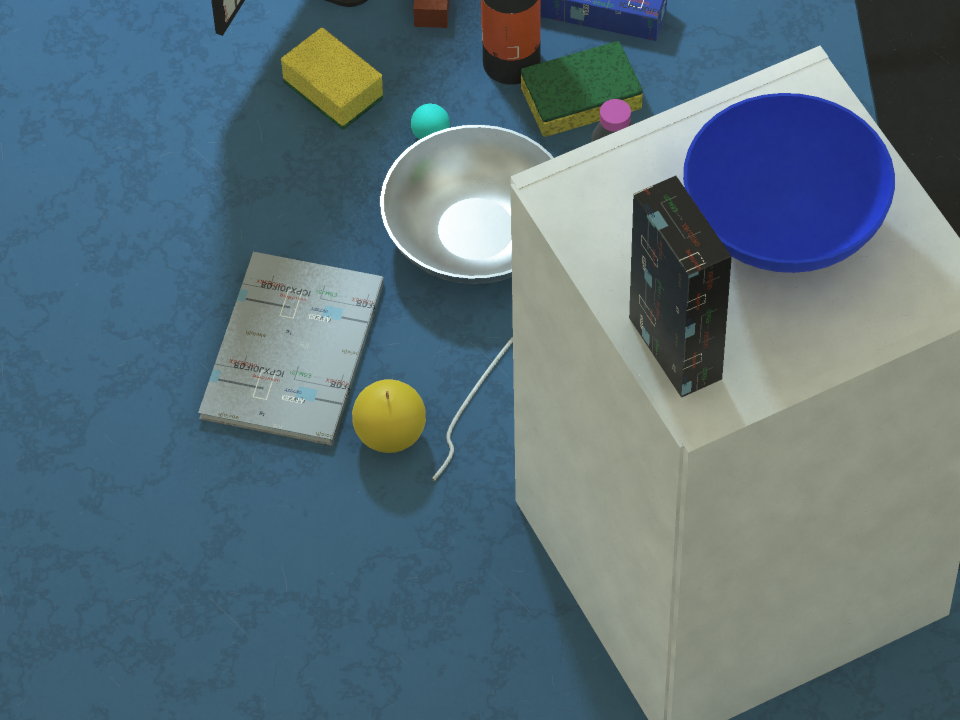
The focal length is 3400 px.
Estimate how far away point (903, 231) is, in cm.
277.2
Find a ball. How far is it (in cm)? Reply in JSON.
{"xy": [429, 120], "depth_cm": 343.1}
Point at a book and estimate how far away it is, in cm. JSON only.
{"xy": [291, 348], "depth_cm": 331.3}
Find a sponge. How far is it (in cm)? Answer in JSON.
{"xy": [332, 78], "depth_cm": 346.0}
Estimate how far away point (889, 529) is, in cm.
294.5
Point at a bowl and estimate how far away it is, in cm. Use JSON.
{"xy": [458, 201], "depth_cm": 341.6}
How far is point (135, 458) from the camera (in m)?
3.26
